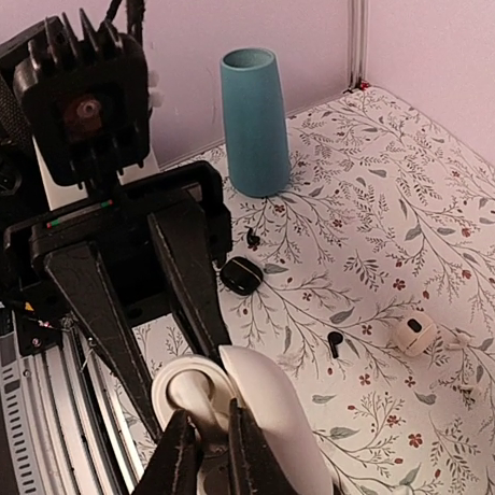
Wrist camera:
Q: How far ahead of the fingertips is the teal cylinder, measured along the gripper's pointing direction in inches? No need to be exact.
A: 17 in
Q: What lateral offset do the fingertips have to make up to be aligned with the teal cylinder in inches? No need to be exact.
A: Right: 3 in
